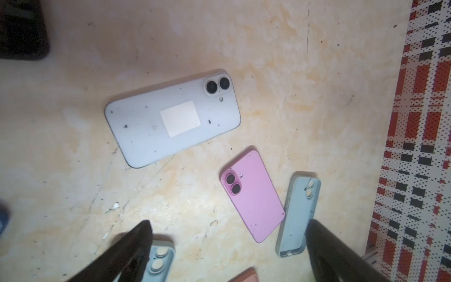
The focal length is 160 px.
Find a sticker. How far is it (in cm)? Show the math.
Pixel: (180, 118)
Endpoints: (164, 124), (197, 112)
Size in pixels = √((197 − 164)² + (124 − 112)²) = 35 px
True size ≈ 4.0 cm
Distance = focal length × true size / size in pixels = 160 × 4.0 / 35 = 18.3 cm
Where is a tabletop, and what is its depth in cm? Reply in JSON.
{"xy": [292, 61], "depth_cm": 25.7}
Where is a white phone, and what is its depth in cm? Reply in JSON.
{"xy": [136, 127], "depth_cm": 17.0}
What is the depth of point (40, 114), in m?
0.142
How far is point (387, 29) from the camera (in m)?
0.362
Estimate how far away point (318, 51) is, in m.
0.279
